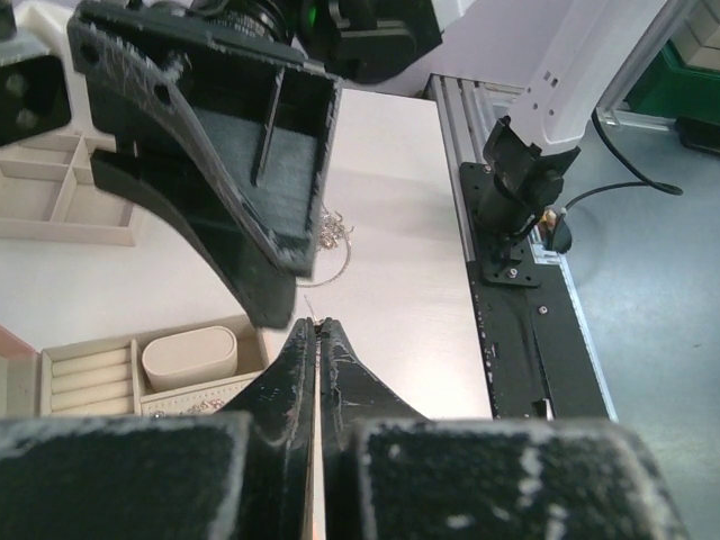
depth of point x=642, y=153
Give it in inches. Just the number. 31.1
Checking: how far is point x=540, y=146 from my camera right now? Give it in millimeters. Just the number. 483
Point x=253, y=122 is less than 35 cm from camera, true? Yes
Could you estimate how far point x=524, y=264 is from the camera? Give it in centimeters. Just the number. 59.2
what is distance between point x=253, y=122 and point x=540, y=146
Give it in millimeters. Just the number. 377
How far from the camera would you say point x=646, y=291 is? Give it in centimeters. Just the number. 61.4
